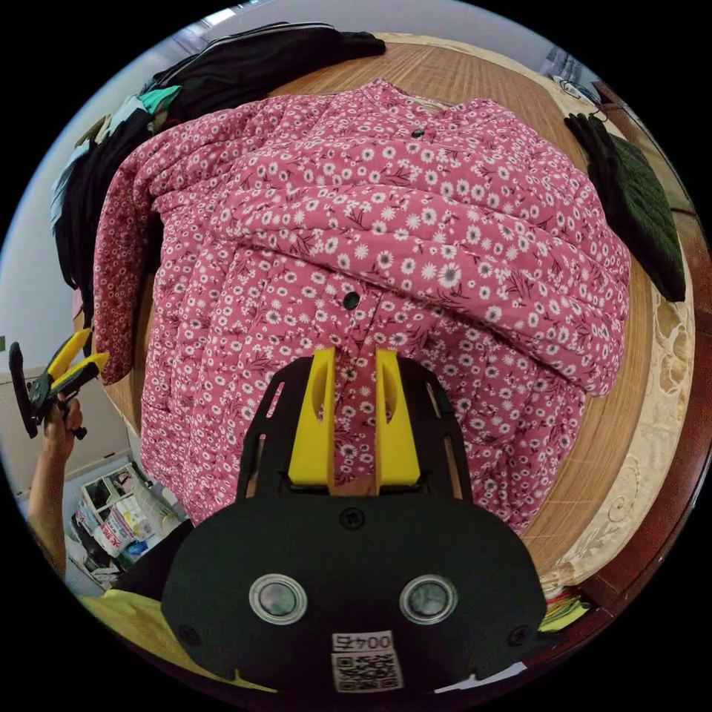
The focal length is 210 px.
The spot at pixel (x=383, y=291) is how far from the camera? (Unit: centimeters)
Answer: In camera coordinates, the spot at pixel (x=383, y=291) has a depth of 19 cm.
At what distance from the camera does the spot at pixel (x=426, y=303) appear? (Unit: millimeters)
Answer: In this image, the depth of the spot at pixel (x=426, y=303) is roughly 183 mm.
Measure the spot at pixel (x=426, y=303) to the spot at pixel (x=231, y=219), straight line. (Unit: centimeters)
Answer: The segment joining the spot at pixel (x=426, y=303) and the spot at pixel (x=231, y=219) has a length of 23 cm.
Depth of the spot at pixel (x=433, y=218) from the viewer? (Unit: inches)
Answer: The camera is separated from the spot at pixel (x=433, y=218) by 5 in.
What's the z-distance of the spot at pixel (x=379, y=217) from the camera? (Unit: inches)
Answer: The camera is separated from the spot at pixel (x=379, y=217) by 5 in.
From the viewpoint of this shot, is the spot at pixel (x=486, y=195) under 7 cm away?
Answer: no
